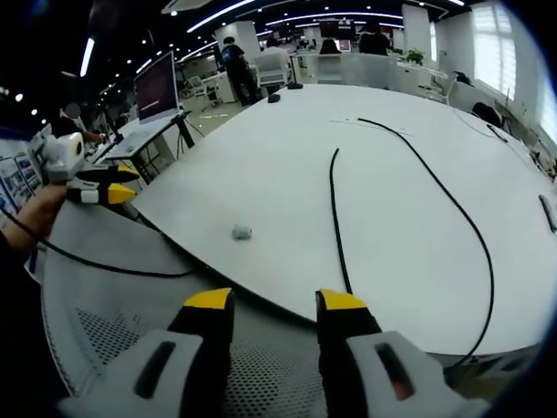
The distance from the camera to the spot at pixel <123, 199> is 0.230 meters.
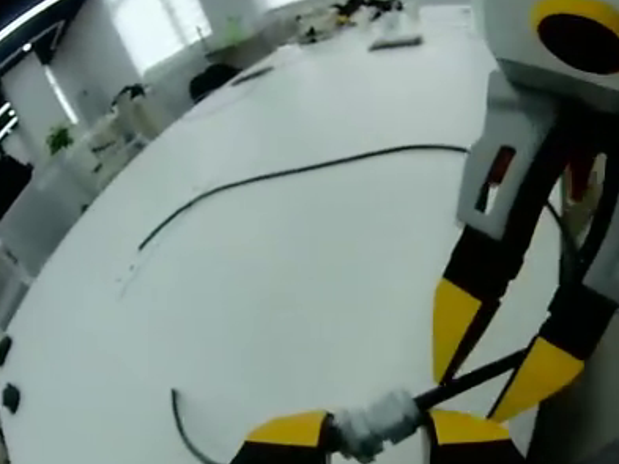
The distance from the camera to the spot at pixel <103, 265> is 0.592 meters.
